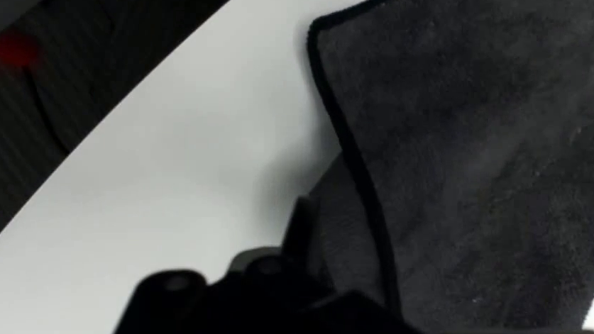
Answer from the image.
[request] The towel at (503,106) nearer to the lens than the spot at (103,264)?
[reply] Yes
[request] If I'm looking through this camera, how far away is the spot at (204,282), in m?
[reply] 0.114m
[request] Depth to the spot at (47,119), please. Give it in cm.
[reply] 105.8cm
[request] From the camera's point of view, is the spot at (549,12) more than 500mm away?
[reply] No
